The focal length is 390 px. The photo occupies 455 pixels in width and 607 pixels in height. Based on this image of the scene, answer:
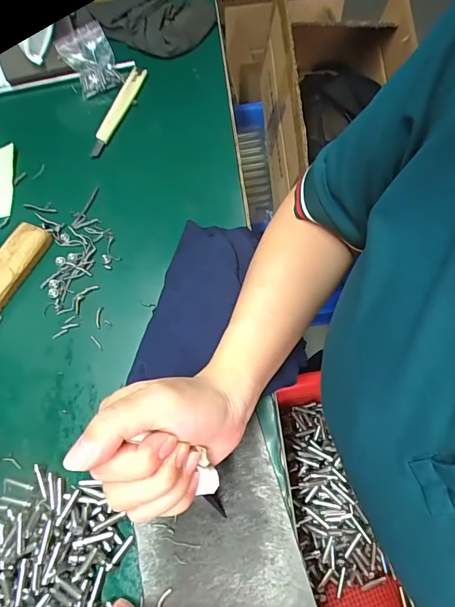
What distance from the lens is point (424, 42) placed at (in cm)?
22.3

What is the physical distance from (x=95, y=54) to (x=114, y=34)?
6.8 centimetres

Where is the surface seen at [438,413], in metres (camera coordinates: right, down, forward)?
(0.101, 0.053, 0.188)

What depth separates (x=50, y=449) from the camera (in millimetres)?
318

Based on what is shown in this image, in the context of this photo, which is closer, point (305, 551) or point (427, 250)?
point (427, 250)

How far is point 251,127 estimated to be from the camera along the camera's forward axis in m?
0.794

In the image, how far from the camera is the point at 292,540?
0.280 meters

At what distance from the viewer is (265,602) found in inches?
10.50

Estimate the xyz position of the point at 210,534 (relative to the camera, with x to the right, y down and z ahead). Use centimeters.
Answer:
(-1.3, 16.9, 28.6)

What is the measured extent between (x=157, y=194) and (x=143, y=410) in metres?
0.297

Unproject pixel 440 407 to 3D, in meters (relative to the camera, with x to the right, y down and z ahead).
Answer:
(0.102, 0.050, 0.187)

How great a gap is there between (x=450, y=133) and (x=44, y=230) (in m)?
0.359

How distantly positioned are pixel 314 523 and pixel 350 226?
0.280 metres

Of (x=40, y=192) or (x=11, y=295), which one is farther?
(x=40, y=192)

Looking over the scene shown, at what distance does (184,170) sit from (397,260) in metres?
0.309

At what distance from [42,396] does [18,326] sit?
0.243 ft

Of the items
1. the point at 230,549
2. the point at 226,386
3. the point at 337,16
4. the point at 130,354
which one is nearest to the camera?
the point at 226,386

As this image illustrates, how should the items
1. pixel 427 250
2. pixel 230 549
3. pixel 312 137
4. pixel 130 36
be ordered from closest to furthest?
pixel 427 250
pixel 230 549
pixel 130 36
pixel 312 137

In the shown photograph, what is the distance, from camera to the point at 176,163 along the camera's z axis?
0.454 metres

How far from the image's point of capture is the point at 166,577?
0.907 ft

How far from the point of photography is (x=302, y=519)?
1.239 feet

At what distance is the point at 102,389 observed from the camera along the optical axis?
33.9cm

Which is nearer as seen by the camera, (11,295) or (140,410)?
(140,410)
